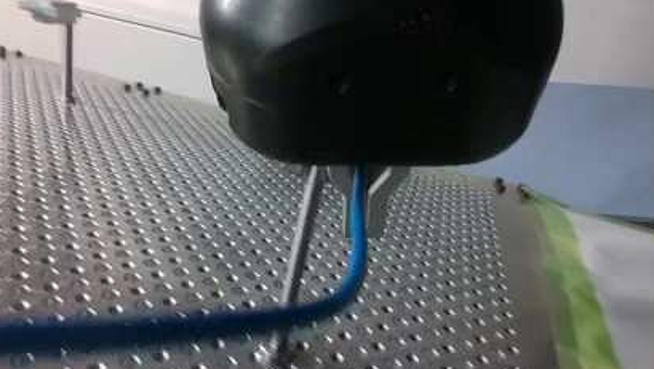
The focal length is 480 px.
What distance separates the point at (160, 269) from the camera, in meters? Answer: 0.303 m.
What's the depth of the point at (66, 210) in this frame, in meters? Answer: The point at (66, 210) sits about 0.347 m away.
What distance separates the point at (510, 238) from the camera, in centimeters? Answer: About 46.9 cm from the camera.
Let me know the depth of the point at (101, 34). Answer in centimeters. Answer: Close to 122.8 cm.
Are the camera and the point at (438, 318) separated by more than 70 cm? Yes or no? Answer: No.
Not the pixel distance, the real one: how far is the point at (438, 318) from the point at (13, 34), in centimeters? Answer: Just about 143.3 cm.
